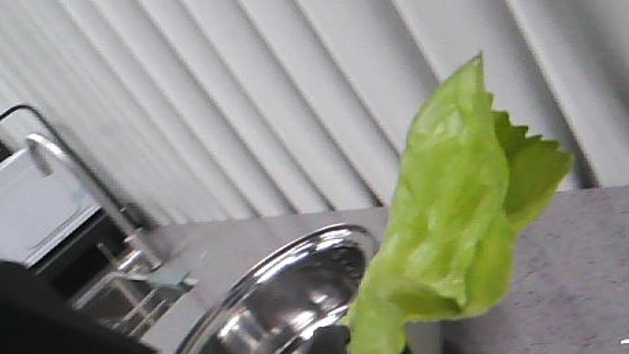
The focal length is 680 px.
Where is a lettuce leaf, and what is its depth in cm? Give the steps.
Location: (477, 179)
Edge pixels: (386, 230), (506, 292)
Size in pixels = √((506 − 386)² + (292 − 230)²) = 135 px
True size ≈ 2.4 cm
Depth = focal length × true size / size in pixels = 680 × 2.4 / 135 = 12.1 cm
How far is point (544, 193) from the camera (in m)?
0.119
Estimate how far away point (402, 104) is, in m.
0.851
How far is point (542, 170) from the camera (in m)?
0.120
